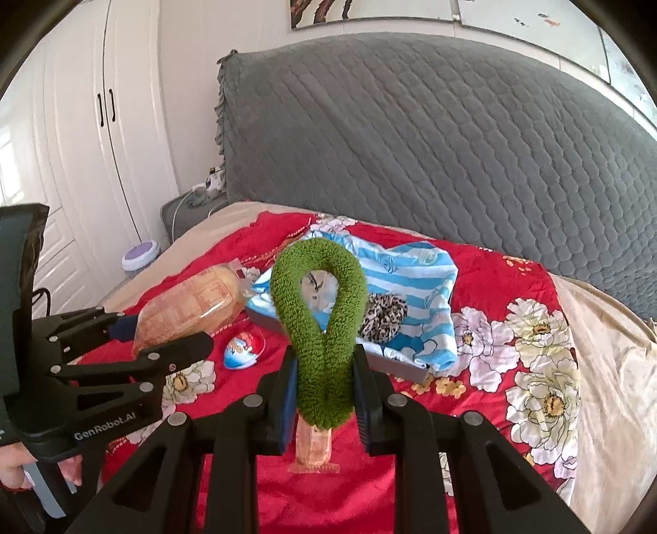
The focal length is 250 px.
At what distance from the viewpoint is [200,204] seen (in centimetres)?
98.3

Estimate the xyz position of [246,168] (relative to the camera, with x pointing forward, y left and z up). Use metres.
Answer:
(0.803, 0.287, 0.411)

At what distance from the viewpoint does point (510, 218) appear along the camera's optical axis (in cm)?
51.0

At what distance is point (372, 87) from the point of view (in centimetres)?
51.0

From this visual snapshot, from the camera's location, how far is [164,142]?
3.936 feet

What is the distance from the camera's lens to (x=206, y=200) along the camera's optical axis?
998 millimetres

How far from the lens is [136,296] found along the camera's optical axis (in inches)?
18.67

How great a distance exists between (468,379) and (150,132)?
1860 mm

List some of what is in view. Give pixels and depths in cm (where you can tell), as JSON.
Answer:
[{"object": "toy egg", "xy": [244, 349], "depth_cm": 33.5}, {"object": "purple-lidded tub", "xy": [140, 257], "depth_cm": 101.3}, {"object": "leopard scrunchie", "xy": [382, 316], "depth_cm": 36.6}, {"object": "green fuzzy scrunchie", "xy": [325, 329]}, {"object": "small wrapped snack", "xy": [314, 448]}]

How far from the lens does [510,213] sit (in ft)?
1.655

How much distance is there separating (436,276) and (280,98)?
0.683 m

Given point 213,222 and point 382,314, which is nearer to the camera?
point 382,314

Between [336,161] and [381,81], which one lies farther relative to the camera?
[336,161]

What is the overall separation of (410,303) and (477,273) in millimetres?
177

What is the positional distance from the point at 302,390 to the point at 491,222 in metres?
0.659

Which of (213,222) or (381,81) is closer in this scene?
(381,81)

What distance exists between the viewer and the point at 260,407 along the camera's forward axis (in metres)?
0.073

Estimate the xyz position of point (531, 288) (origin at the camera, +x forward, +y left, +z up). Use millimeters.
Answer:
(384, -410, -10)
